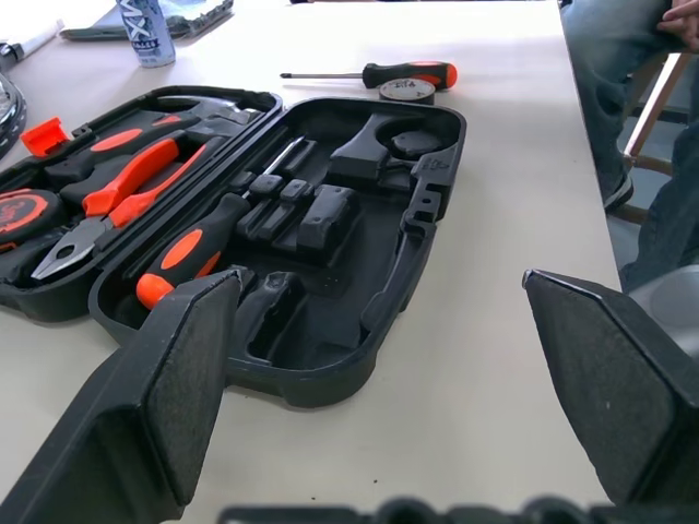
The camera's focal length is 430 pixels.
[request] Please report the distance between the lens and the orange-handled screwdriver at [181, 255]. Use millimeters. Tell me briefly.
[reply] Roughly 209 mm from the viewpoint.
[request] Please report the distance between the lens and the spot at [192, 384]. Use millimeters. Tell me briefly.
[reply] Roughly 71 mm from the viewpoint.
[request] Please report the distance between the lens and the spot at [583, 440]. Use millimeters. Tell me briefly.
[reply] Roughly 78 mm from the viewpoint.
[request] Please report the distance between the lens and the spot at [470, 320]. Use millimeters. Tell me briefly.
[reply] Roughly 190 mm from the viewpoint.
[request] Please report the distance between the lens and the spot at [331, 352]. Use millimeters. Tell me briefly.
[reply] Roughly 180 mm from the viewpoint.
